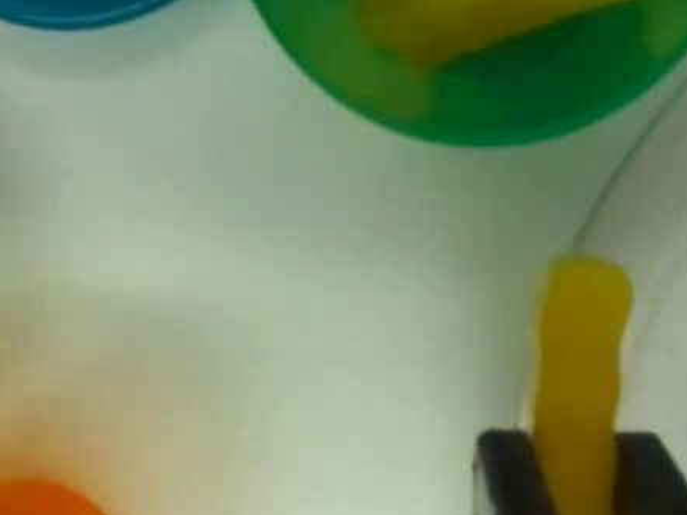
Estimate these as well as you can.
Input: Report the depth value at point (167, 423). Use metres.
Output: 0.263
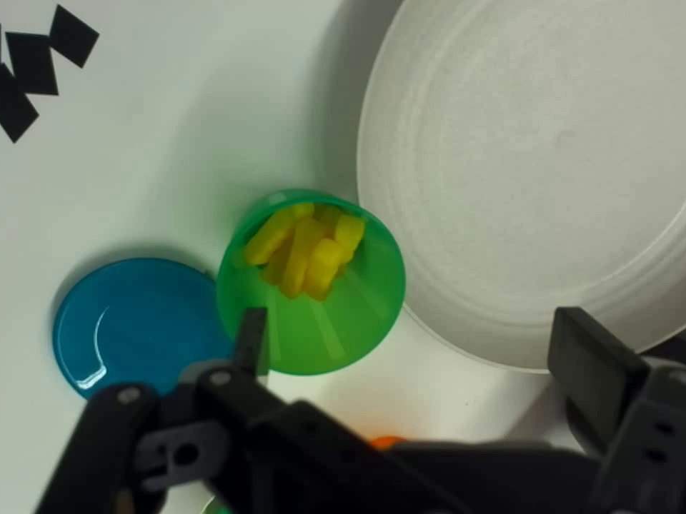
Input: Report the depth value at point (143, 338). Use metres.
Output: 0.276
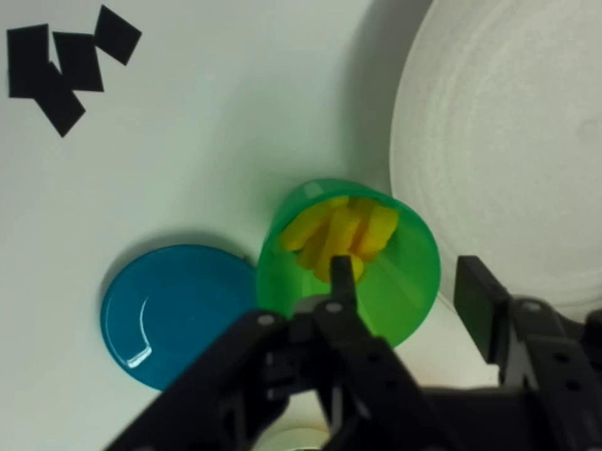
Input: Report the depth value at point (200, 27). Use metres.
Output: 0.222
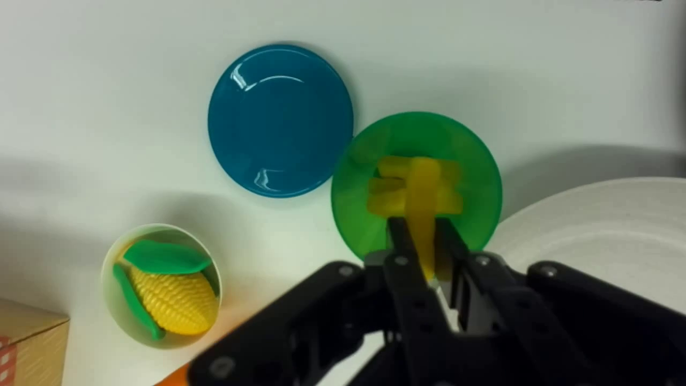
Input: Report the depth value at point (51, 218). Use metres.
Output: 0.294
